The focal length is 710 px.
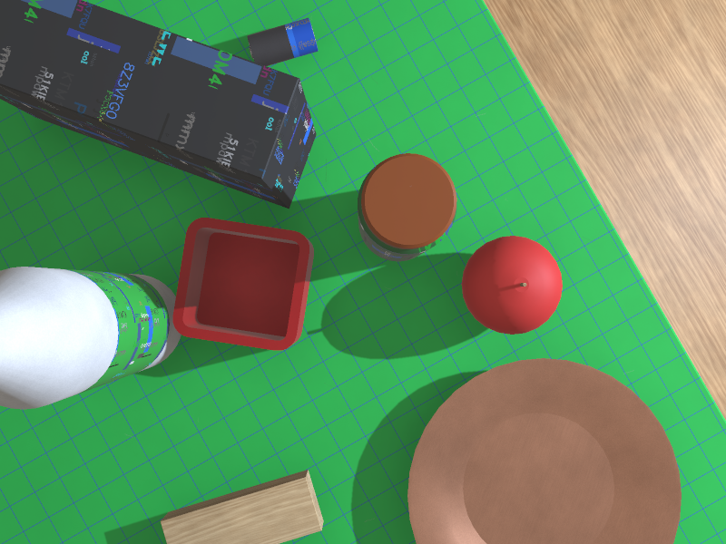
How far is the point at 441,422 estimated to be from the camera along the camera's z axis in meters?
0.55

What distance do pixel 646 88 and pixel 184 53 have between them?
4.060 ft

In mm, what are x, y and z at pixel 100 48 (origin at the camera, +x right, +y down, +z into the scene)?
(-154, -131, 418)

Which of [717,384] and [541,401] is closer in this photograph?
[541,401]

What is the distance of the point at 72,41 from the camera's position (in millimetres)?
418

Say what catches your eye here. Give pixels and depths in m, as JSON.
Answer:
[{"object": "jar", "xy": [406, 207], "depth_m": 0.426}, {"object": "battery", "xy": [282, 43], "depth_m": 0.546}]

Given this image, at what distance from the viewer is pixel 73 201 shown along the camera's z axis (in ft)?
1.86

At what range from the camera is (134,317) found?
449 millimetres

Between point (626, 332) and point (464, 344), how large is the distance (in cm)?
12.9

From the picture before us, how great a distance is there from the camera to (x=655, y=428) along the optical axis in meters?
0.54

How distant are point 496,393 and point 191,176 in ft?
0.97

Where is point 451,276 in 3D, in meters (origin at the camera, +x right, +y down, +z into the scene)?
(0.070, 0.003, 0.567)

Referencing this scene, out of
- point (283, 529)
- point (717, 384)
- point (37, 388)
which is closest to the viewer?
point (37, 388)

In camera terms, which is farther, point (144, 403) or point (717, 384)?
point (717, 384)

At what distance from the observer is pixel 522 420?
560 mm

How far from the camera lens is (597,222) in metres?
0.57

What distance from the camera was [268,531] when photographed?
0.54 meters

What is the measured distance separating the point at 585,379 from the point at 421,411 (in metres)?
0.13
